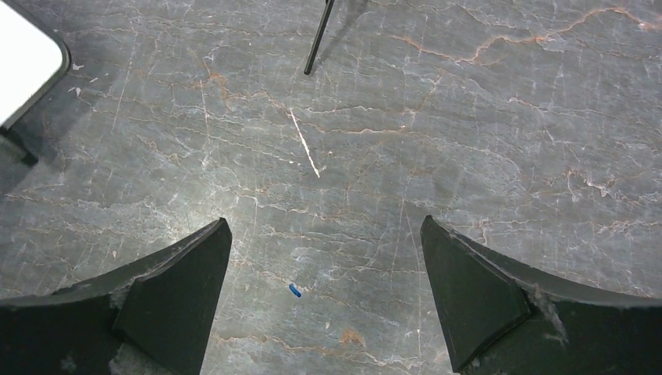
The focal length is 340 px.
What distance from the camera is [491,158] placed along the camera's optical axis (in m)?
0.291

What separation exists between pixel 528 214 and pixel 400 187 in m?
0.109

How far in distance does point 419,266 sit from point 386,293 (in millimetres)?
36

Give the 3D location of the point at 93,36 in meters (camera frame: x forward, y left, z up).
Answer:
(0.323, 0.228, 0.147)

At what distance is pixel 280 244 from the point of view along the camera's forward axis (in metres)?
0.284

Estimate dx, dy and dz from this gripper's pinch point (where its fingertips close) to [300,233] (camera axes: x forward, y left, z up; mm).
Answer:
(135, 23, -21)

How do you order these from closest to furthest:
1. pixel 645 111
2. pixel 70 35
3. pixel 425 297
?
pixel 425 297 → pixel 645 111 → pixel 70 35

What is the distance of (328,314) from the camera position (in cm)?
27.3

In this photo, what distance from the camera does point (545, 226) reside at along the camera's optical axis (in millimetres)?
280

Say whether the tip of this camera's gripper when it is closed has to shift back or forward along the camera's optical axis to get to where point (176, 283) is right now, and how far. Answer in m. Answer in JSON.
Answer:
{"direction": "back", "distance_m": 0.054}

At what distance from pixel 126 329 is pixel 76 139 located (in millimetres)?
307

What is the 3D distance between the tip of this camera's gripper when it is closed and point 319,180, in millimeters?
145

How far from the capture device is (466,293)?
0.326 ft

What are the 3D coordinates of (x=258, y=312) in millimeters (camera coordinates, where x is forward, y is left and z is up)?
(275, 58, -101)

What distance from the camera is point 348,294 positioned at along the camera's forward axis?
0.903 feet

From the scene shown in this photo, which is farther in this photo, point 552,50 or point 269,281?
point 552,50

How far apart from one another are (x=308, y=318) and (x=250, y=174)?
0.426ft

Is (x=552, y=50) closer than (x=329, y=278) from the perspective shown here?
No

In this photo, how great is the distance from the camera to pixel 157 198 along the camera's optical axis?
29.3 cm

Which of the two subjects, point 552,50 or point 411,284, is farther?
point 552,50

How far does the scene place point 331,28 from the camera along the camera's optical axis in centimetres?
31.7

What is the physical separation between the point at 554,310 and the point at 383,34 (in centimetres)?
30.4

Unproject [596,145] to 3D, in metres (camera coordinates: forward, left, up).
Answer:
(0.291, -0.232, 0.037)

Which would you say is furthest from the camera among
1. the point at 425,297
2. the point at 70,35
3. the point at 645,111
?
the point at 70,35

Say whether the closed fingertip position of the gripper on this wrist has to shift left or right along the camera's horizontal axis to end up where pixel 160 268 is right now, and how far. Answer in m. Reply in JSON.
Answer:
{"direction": "left", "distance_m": 0.043}

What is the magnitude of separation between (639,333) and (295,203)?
0.831 ft

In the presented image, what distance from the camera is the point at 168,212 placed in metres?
0.291
